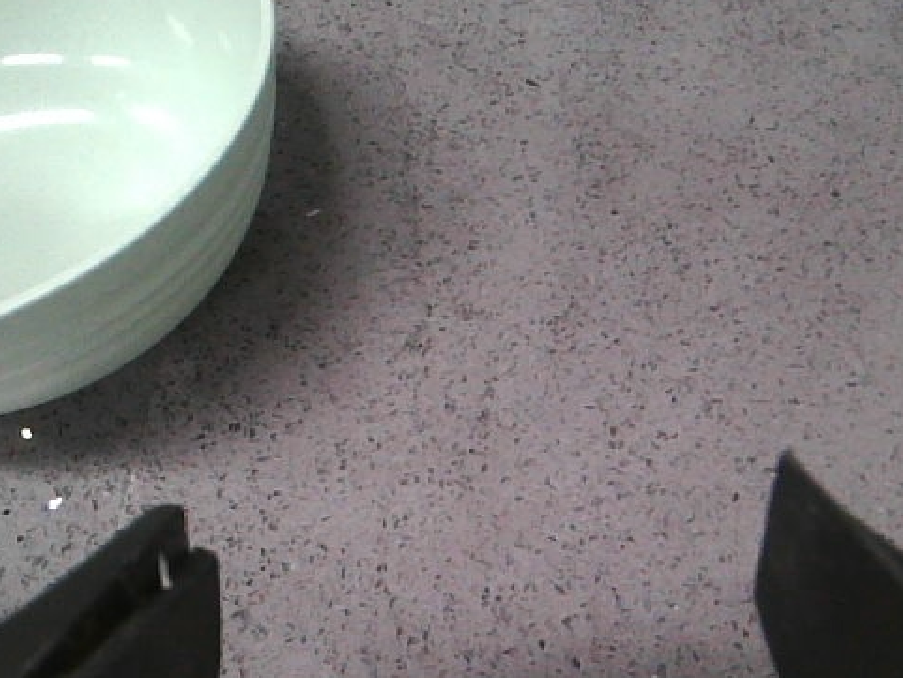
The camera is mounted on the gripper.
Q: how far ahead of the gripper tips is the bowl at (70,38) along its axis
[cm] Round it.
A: 25 cm
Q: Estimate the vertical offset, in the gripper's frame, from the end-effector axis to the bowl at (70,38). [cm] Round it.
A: up 5 cm
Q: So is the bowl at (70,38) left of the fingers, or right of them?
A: left
